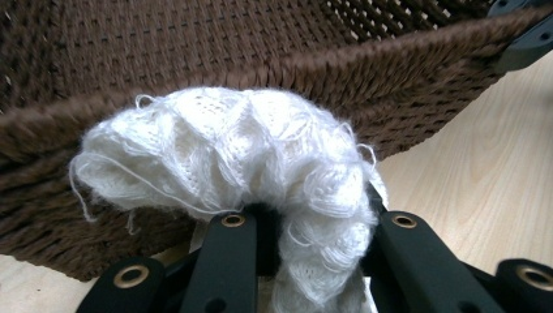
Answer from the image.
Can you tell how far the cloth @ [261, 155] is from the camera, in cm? 6.5 cm.
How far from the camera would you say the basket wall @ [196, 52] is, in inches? 9.5 in.
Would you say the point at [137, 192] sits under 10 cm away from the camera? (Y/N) Y.
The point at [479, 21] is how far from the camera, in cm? 10.8 cm.
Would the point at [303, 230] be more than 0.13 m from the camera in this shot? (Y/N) N.
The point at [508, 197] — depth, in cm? 21.4 cm.
